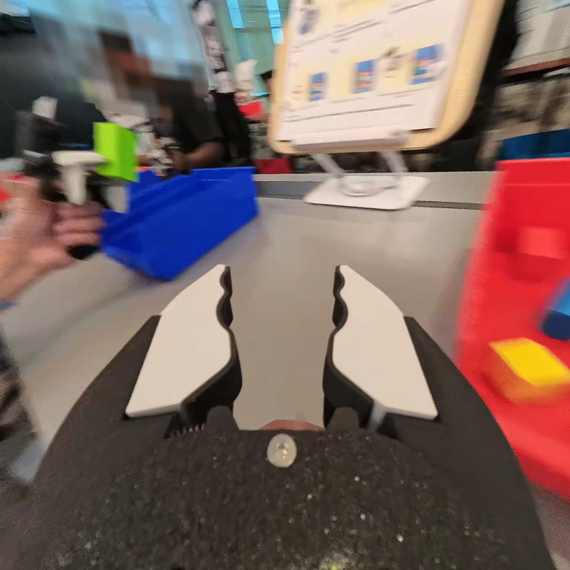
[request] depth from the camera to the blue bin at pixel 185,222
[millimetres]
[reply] ~407 mm.
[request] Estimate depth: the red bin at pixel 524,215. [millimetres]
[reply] ~283 mm.
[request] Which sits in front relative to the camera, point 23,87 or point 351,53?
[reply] Point 351,53.
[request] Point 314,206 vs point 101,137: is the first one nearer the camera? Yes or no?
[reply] No.
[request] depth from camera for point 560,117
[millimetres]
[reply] ~2650 mm.
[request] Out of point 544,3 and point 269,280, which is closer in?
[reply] Point 269,280.
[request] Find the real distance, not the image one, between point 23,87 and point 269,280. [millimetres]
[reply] ~3973 mm.
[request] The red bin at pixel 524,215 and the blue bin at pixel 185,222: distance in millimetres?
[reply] ~470 mm.
